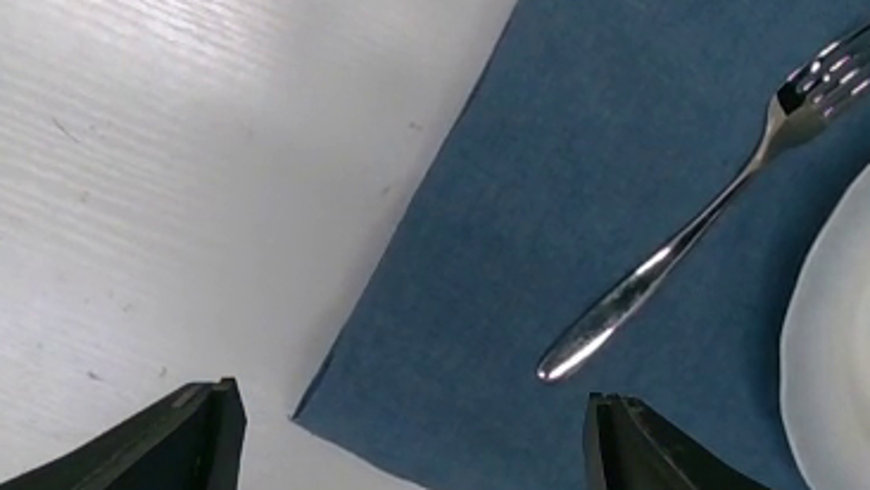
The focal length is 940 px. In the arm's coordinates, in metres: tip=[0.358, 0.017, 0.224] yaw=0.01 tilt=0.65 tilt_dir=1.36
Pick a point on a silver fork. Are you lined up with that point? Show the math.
Silver fork: pixel (797, 122)
Where the gripper would land, going straight down: (337, 214)
Offset right in the image ~ 0.176 m
Offset up in the image ~ 0.034 m
Image right, in the arm's axes = (cos(yaw), sin(yaw)) = (cos(0.01), sin(0.01)) = (1.000, 0.010)
Image up, in the arm's axes = (-sin(yaw), cos(yaw)) = (-0.010, 1.000)
Move = offset right * image right + offset up * image up = 0.176 * (1.000, 0.010) + 0.034 * (-0.010, 1.000) = (0.176, 0.036) m
Target = tip + move = (0.358, 0.017) + (0.176, 0.036) = (0.534, 0.053) m
Distance to move = sqrt(0.176**2 + 0.036**2) = 0.180 m
Lined up (within 0.02 m)? 0.180 >= 0.02, so no
